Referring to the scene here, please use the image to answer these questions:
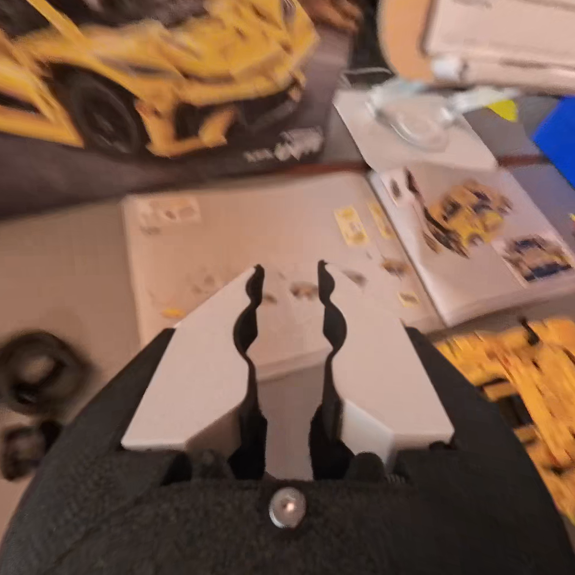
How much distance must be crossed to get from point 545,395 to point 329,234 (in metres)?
0.219

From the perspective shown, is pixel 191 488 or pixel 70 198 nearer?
pixel 191 488

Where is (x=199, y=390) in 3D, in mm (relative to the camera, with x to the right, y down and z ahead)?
(-21, 25, 74)

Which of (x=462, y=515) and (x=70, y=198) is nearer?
(x=462, y=515)

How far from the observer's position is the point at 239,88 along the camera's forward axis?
0.263 meters

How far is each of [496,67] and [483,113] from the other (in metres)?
0.304

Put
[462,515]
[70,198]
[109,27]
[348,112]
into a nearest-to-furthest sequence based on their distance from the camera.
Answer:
[462,515] < [109,27] < [70,198] < [348,112]

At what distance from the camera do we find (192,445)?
0.063 m

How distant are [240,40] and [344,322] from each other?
245 millimetres

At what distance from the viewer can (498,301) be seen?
0.318 metres

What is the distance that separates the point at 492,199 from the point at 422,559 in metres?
0.476

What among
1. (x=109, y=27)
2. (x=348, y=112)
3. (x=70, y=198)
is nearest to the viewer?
(x=109, y=27)

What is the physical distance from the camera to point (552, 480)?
209 mm

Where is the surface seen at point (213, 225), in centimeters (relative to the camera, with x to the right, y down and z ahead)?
(-7.1, -5.9, 29.9)

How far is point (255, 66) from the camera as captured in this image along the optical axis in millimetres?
255

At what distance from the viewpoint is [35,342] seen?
216mm

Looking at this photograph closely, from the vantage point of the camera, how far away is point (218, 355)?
84mm

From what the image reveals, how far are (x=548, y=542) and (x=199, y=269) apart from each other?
0.264 meters

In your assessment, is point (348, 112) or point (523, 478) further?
point (348, 112)

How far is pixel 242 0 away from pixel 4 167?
207mm

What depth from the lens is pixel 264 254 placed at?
0.295m

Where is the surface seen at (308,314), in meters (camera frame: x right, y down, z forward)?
(0.019, 0.026, 0.275)

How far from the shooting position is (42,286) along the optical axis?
247 millimetres
